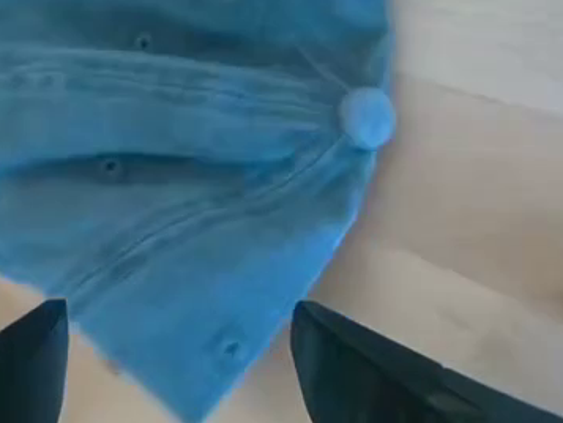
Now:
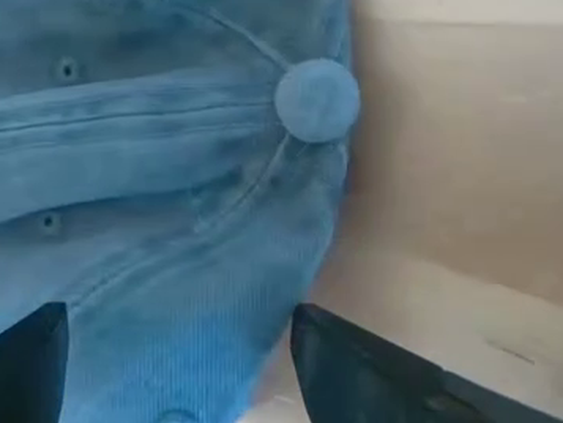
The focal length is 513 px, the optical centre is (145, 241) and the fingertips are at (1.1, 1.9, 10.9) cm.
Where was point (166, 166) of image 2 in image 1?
[239, 141]
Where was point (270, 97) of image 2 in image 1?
[334, 106]
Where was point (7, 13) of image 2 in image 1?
out of view
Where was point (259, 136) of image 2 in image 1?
[318, 134]
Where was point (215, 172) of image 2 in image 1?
[275, 155]
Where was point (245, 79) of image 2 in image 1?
[317, 88]
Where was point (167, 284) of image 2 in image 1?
[225, 230]
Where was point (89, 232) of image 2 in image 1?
[151, 182]
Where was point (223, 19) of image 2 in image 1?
[295, 42]
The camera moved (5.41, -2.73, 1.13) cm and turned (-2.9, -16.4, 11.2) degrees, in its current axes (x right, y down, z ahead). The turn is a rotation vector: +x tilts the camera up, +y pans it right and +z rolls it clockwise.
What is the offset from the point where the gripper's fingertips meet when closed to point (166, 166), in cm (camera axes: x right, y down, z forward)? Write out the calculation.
Match in image 1: (239, 141)
Lens distortion: small
Without the rotation = (239, 141) rotated by (2.9, 16.4, -11.2) degrees = (378, 69)
Parallax in x = 378 - 166 = 212 px
Pixels from centre = 378 - 145 = 233 px
Depth = (focal length * move right - pixels from centre * move ahead) / parallax = (513 * 5.41 - 233 * 1.13) / 212 = (2775.33 - 263.29) / 212 = 2512.04 / 212 = 11.8 cm
Right of the camera = (x - centre x) * depth / focal length = (166 - 145) * 11.8 / 513 = 0.5 cm
Down from the camera = (y - centre y) * depth / focal length = (166 - 241) * 11.8 / 513 = -1.7 cm
Offset = (right, down, depth) - fingertips = (0.5, -1.7, 11.8) - (1.1, 1.9, 10.9) = (-0.6, -3.6, 0.9) cm
Is that point where the fingertips would close? no
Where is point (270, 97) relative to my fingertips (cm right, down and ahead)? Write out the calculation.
Match in image 1: (334, 106)
Lens distortion: small
Without the rotation = (334, 106) rotated by (2.9, 16.4, -11.2) degrees = (490, -3)
Parallax in x = 490 - 270 = 220 px
Pixels from centre = 490 - 145 = 345 px
Depth = (focal length * move right - pixels from centre * move ahead) / parallax = (513 * 5.41 - 345 * 1.13) / 220 = (2775.33 - 389.85) / 220 = 2385.48 / 220 = 10.8 cm
Right of the camera = (x - centre x) * depth / focal length = (270 - 145) * 10.8 / 513 = 2.6 cm
Down from the camera = (y - centre y) * depth / focal length = (97 - 241) * 10.8 / 513 = -3.0 cm
Offset = (right, down, depth) - fingertips = (2.6, -3.0, 10.8) - (1.1, 1.9, 10.9) = (1.5, -4.9, -0.1) cm
Is that point where the fingertips would close? no
